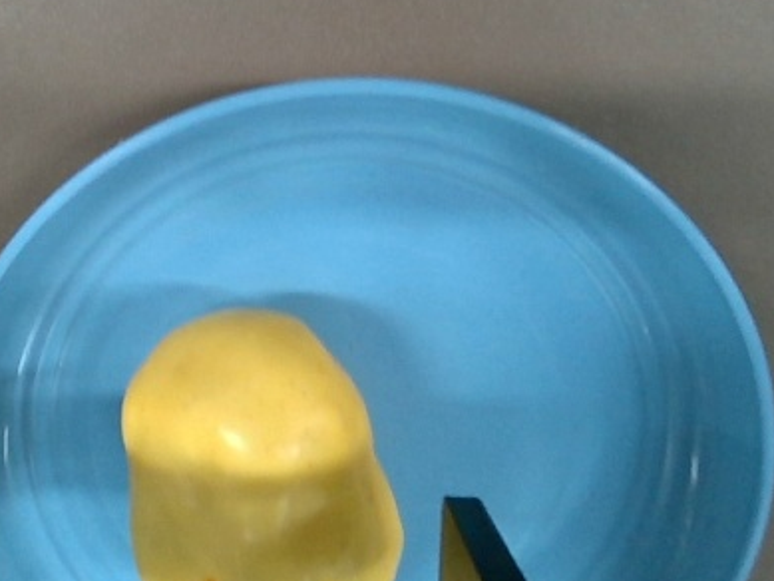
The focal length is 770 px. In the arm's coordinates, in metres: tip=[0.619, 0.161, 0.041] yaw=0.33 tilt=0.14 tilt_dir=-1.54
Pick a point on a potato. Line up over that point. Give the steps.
Potato: at (257, 518)
Spot straight below the gripper: (222, 512)
Offset right in the image ≈ 0.008 m
Offset up in the image ≈ 0.005 m
Image right, in the arm's axes = (cos(yaw), sin(yaw)) = (cos(0.33), sin(0.33)) = (0.946, 0.324)
Image up, in the arm's axes = (-sin(yaw), cos(yaw)) = (-0.324, 0.946)
Move = offset right × image right + offset up × image up = 0.008 × (0.946, 0.324) + 0.005 × (-0.324, 0.946) = (0.006, 0.007) m
New position = tip + move = (0.619, 0.161) + (0.006, 0.007) = (0.625, 0.168) m
Distance to move = √(0.006² + 0.007²) = 0.009 m
Lined up already (within 0.02 m)? 0.009 < 0.02, so yes
